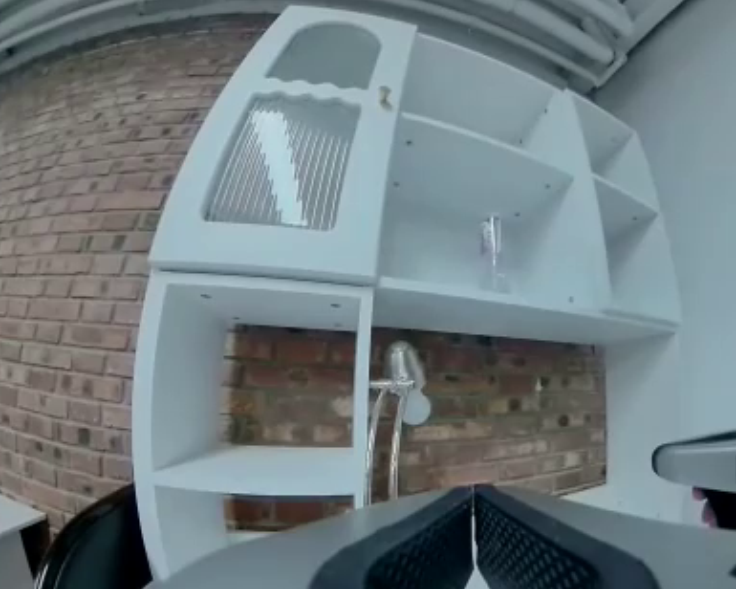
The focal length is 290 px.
- Compared with the spot at (706, 205), is the spot at (605, 108) closer to the camera? True or false?
= False
- For this image, determine the depth of the spot at (649, 182). I need it in cm. Just the number.
= 52.3
- Which object, the spot at (610, 174) or the spot at (438, 157), has more distance to the camera?
= spot at (610, 174)
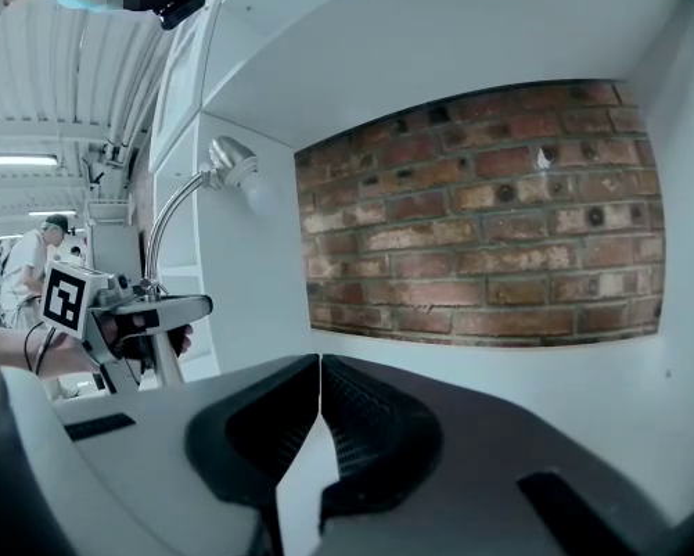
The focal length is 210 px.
- Compared with the spot at (330, 229), is the spot at (268, 278) closer to the camera? True or false?
= True
- For this image, determine the depth of the spot at (492, 320). I need it in cm. Just the number.
= 36.0
- Which object, the spot at (233, 355) or the spot at (376, 169), has more distance to the camera?
= spot at (376, 169)
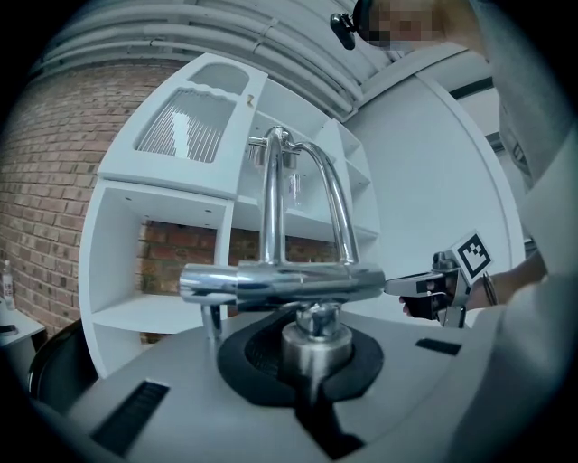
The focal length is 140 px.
- Compared with the spot at (182, 170), is the spot at (391, 210) closer to the camera? True or false?
= False
- For this image, determine the depth of the spot at (226, 124). I need it in cm. Just the number.
= 26.7
- Which object, the spot at (185, 225) or the spot at (406, 302), has more distance to the camera?
= spot at (185, 225)
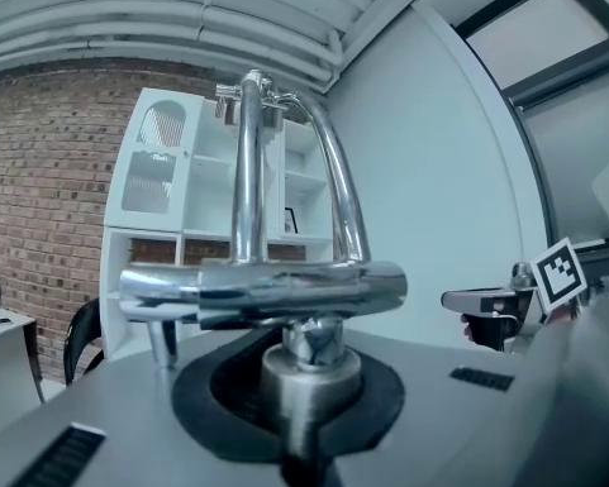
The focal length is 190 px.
- Compared with the spot at (160, 244), is the spot at (407, 209) closer to the camera? True or false?
= False
- For this image, determine the depth of the spot at (426, 89). I need it in cm. Just the number.
= 75.1
- Which object, the spot at (146, 79) or the spot at (166, 122), has more distance to the camera?
= spot at (146, 79)
